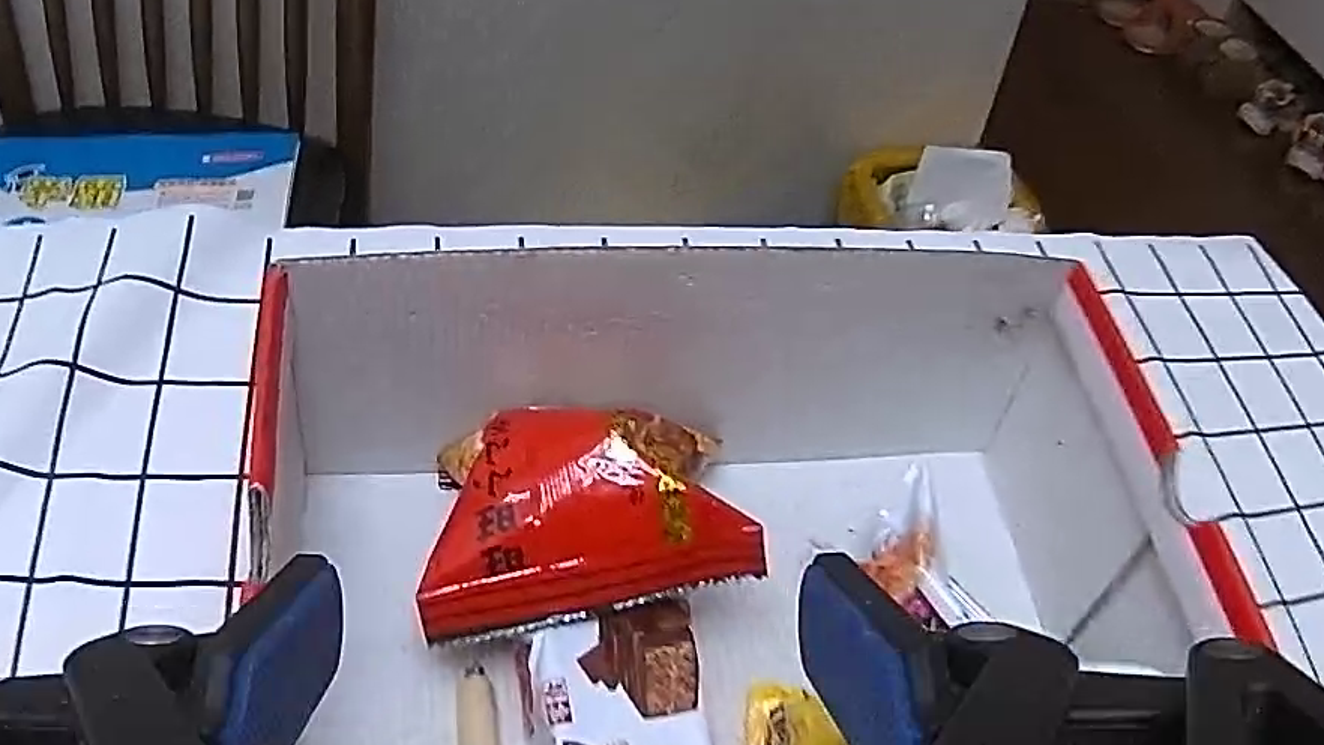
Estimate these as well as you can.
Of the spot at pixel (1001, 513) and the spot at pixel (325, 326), the spot at pixel (325, 326) is higher.
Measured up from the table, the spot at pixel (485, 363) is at 5.7 cm.
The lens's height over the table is 33.7 cm.
